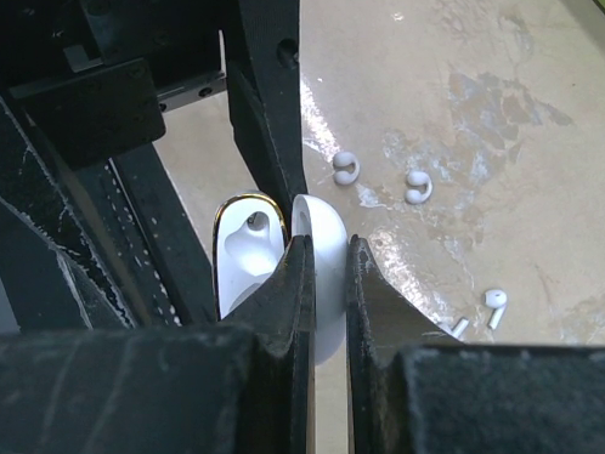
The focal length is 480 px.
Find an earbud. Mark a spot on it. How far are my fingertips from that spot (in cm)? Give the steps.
Where the fingertips would meet: pixel (331, 245), depth ≈ 14.9 cm
Earbud: pixel (495, 301), depth ≈ 37.9 cm
Ahead = object depth - fingertip depth = 37.9 - 14.9 = 23.0 cm
Right of the fingertips ≈ 12.8 cm
Down from the fingertips ≈ 7.2 cm
Straight-line distance = √(ahead² + right² + down²) = √(23.0² + 12.8² + 7.2²) = 27.3 cm
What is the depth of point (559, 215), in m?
0.406
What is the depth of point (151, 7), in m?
0.139
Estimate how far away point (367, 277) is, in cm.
10.5
